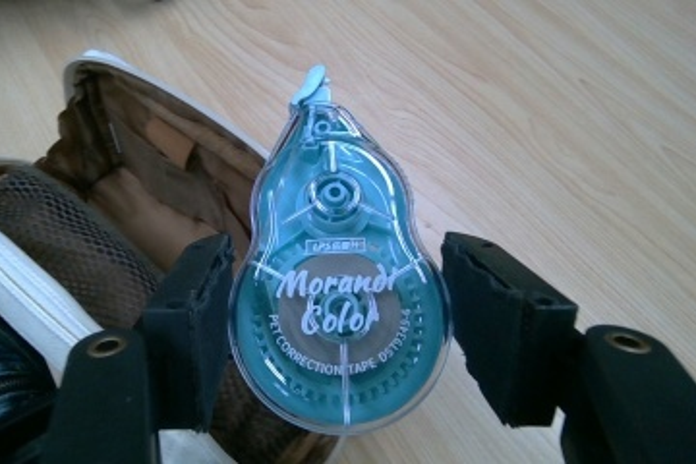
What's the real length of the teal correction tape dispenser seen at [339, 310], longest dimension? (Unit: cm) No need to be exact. 6 cm
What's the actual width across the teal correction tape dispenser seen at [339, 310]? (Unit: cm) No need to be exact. 4 cm
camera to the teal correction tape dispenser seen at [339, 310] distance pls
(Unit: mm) 83 mm
